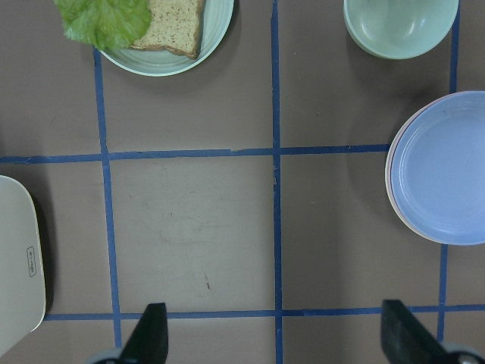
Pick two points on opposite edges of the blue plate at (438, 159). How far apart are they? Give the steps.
Actual size ≈ 18.5 cm
Edge pixels: (437, 102), (437, 241)
Size in pixels = 241 - 102 = 139 px
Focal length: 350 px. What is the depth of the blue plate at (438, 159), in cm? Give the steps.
Distance from the camera = focal length * actual size / size in pixels = 350 * 18.5 / 139 = 46.6 cm
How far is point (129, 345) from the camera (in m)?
0.11
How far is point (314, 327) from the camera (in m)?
0.53
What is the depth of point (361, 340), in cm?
52.8
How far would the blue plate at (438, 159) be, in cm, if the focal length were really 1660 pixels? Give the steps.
Distance from the camera = focal length * actual size / size in pixels = 1660 * 18.5 / 139 = 220.9 cm
